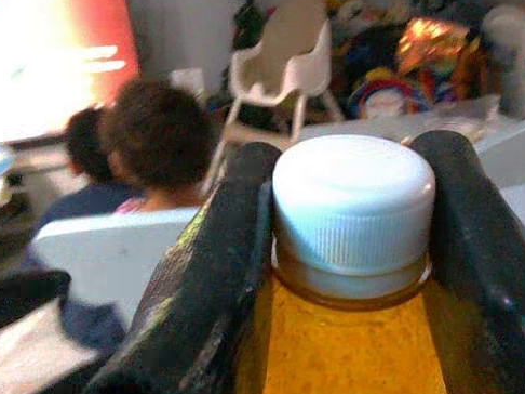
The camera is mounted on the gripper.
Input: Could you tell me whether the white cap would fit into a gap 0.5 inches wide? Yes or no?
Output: No.
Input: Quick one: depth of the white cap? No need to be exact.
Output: The camera is 3 inches from the white cap.
